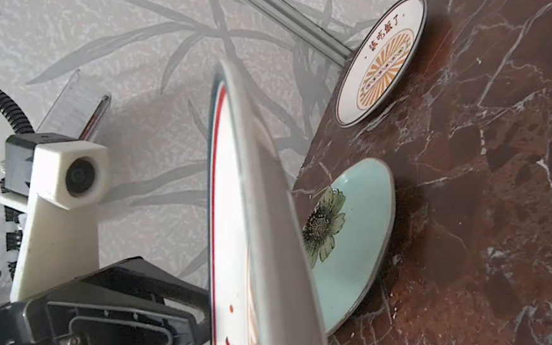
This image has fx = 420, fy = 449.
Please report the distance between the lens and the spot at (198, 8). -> 811 mm.
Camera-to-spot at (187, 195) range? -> 786 mm.
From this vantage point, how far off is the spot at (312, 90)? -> 871 mm.
